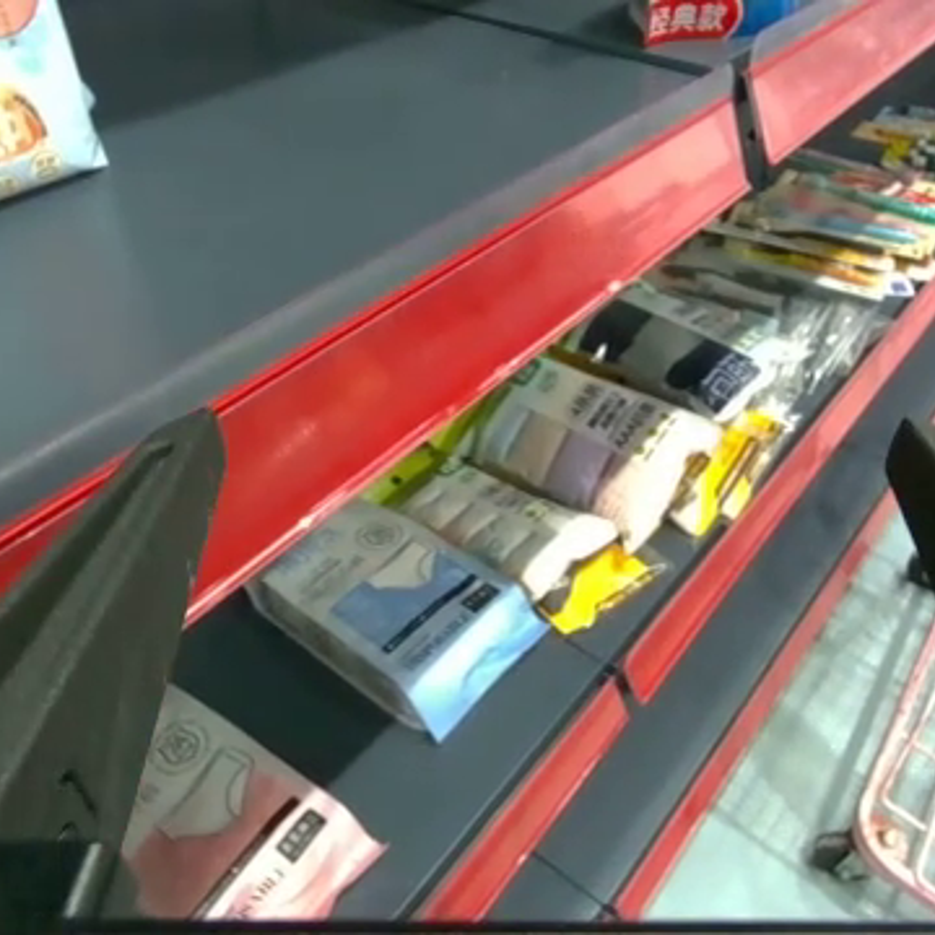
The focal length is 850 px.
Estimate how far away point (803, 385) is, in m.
0.817
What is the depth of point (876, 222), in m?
1.060
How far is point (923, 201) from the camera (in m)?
1.152
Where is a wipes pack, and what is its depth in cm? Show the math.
Location: (398, 609)
Edges: (343, 677), (449, 545)
Size in the image = √((449 - 343)² + (677 - 545)²) = 169 px
Actual size ≈ 12.4 cm
Distance from the camera = focal length × actual size / size in the image = 850 × 12.4 / 169 = 62.4 cm
